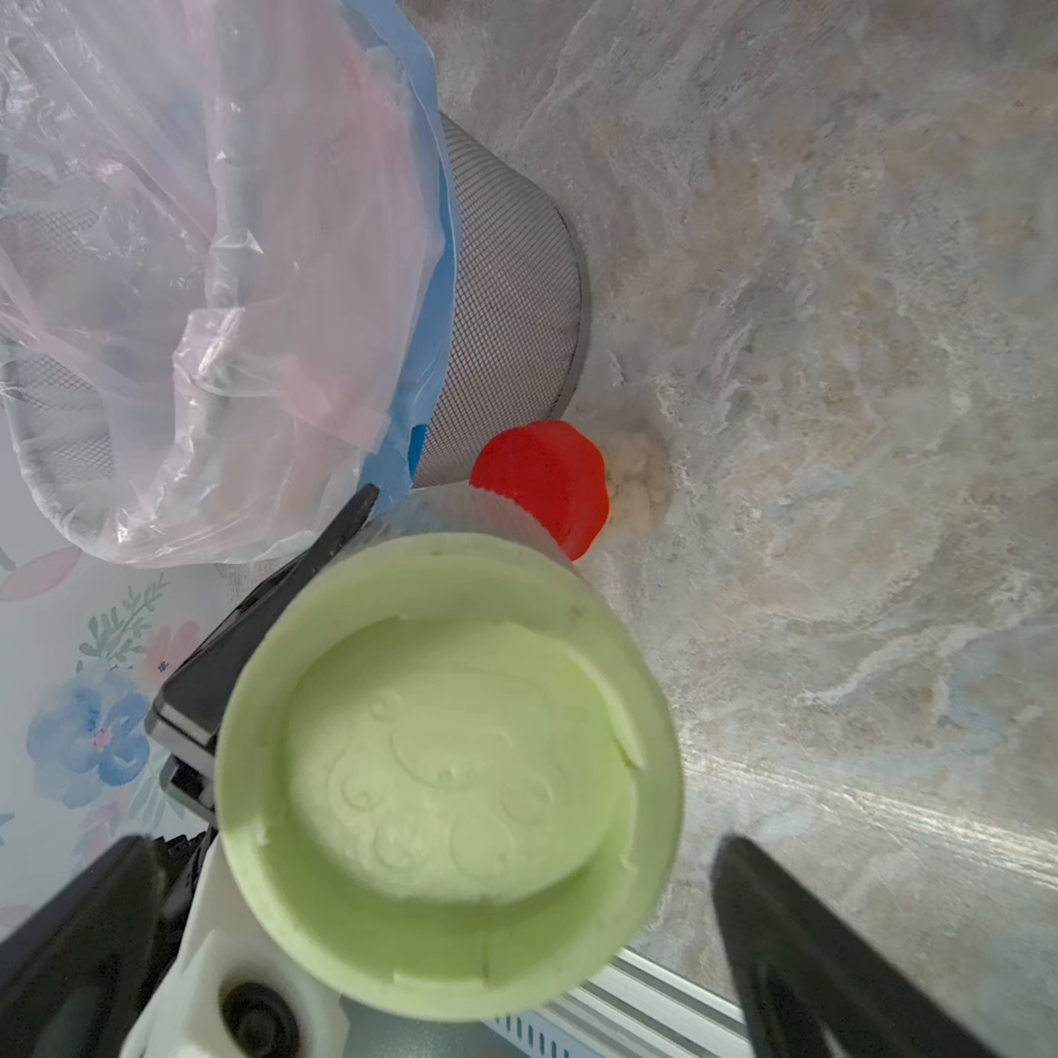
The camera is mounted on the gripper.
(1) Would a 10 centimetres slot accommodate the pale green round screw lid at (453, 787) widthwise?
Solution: yes
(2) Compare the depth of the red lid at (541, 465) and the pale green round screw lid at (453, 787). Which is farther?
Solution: the red lid
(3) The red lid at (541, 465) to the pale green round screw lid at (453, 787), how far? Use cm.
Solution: 21.2 centimetres
